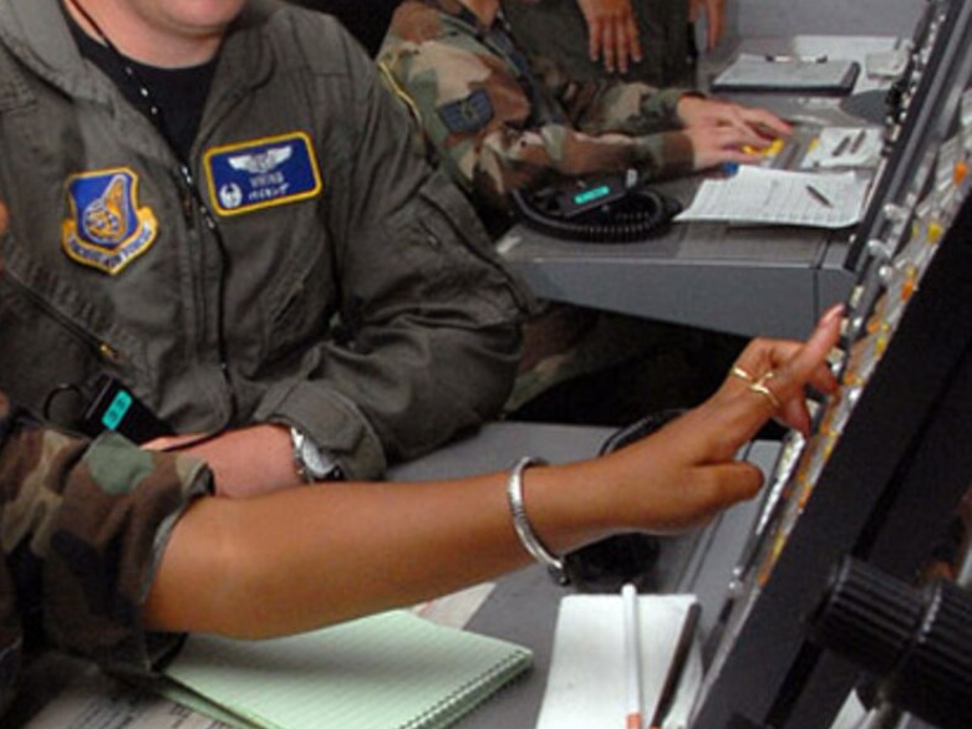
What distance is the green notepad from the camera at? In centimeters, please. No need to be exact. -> About 153 cm
